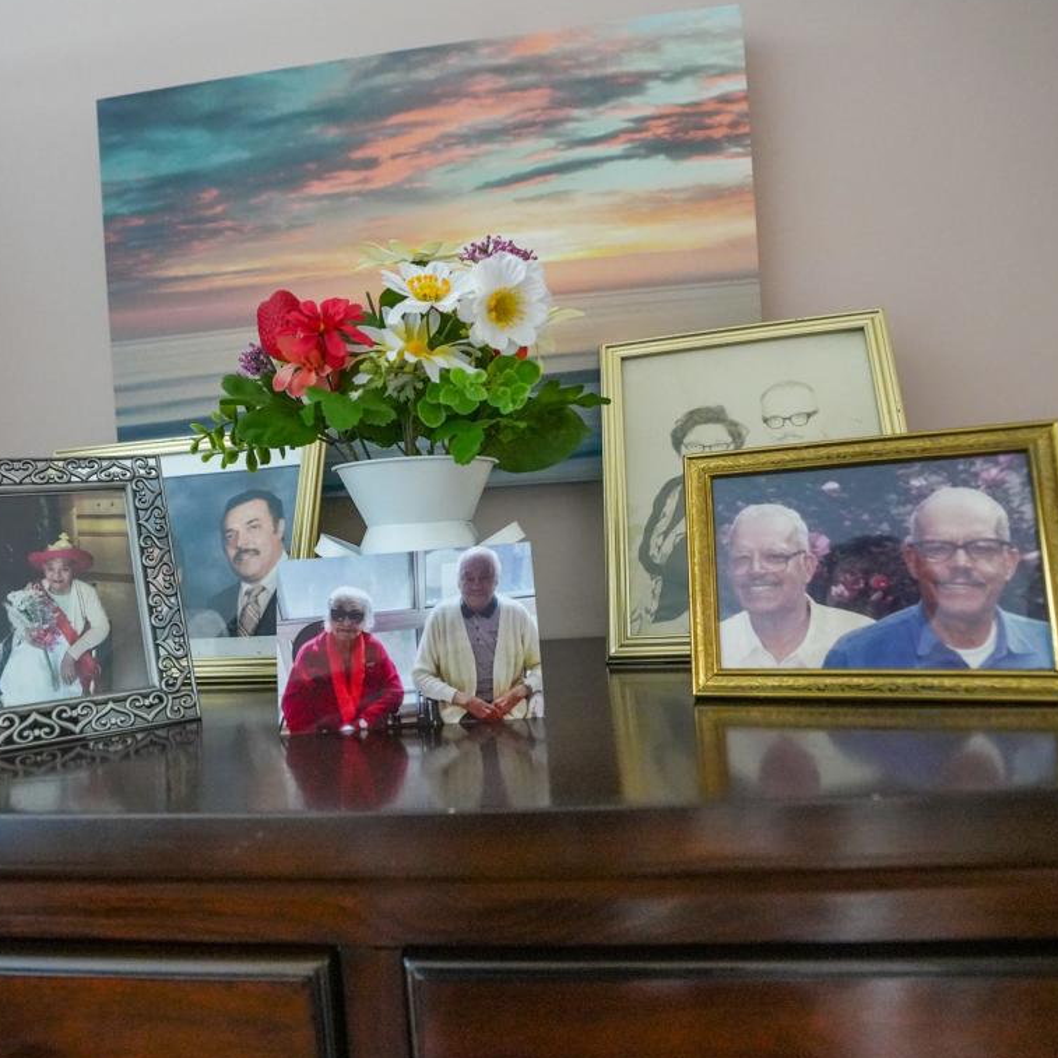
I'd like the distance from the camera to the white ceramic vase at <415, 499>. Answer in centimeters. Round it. 68 cm
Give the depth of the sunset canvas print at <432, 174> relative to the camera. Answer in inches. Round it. 35 in
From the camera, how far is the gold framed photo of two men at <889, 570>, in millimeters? 600 mm
